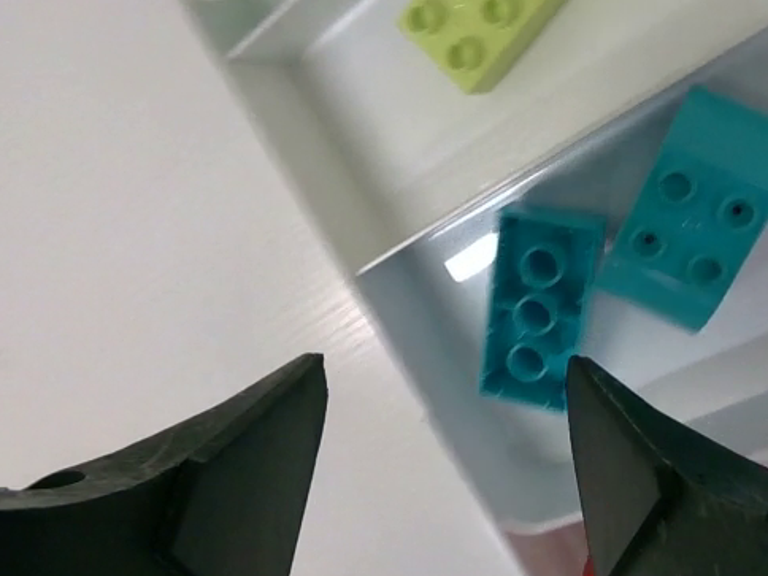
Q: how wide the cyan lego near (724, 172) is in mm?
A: A gripper closing on the cyan lego near (724, 172) needs an opening of about 30mm.
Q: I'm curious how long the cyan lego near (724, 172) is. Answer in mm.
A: Measured end to end, the cyan lego near (724, 172) is approximately 57mm.
